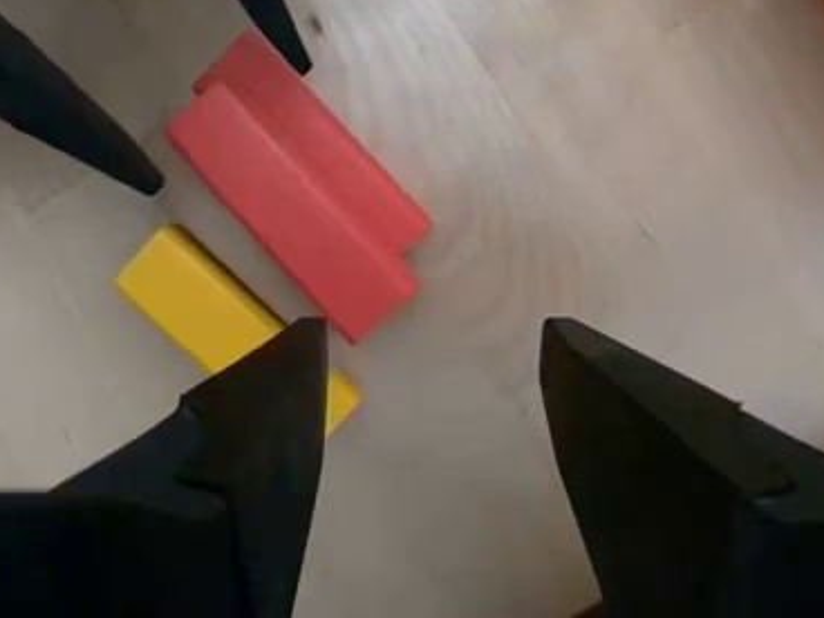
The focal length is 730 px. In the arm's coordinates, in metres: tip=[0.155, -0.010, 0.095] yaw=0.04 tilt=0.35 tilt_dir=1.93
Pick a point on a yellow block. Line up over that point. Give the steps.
Yellow block: at (186, 292)
Where the gripper would land: (450, 274)
Gap right in the picture ≈ -0.072 m
Gap up in the picture ≈ -0.003 m
Picture right, in the arm's axes = (cos(yaw), sin(yaw)) = (cos(0.04), sin(0.04)) = (0.999, 0.040)
Picture up, in the arm's axes = (-sin(yaw), cos(yaw)) = (-0.040, 0.999)
Move = gap right × picture right + gap up × picture up = -0.072 × (0.999, 0.040) + (-0.003) × (-0.040, 0.999) = (-0.072, -0.006) m
Goal = tip + move = (0.155, -0.010) + (-0.072, -0.006) = (0.083, -0.016) m
Length of the move = √((-0.072)² + (-0.006)²) = 0.072 m
Lined up to begin with (within 0.02 m)? 0.072 ≥ 0.02, so no
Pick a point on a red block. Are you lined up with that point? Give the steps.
Red block: at (357, 281)
Where the gripper would land: (450, 274)
Gap right in the picture ≈ -0.024 m
Gap up in the picture ≈ 0.001 m
Picture right, in the arm's axes = (cos(yaw), sin(yaw)) = (cos(0.04), sin(0.04)) = (0.999, 0.040)
Picture up, in the arm's axes = (-sin(yaw), cos(yaw)) = (-0.040, 0.999)
Move = gap right × picture right + gap up × picture up = -0.024 × (0.999, 0.040) + 0.001 × (-0.040, 0.999) = (-0.024, 0.000) m
Goal = tip + move = (0.155, -0.010) + (-0.024, 0.000) = (0.131, -0.010) m
Length of the move = √((-0.024)² + 0.000²) = 0.024 m
Lined up (within 0.02 m)? 0.024 ≥ 0.02, so no
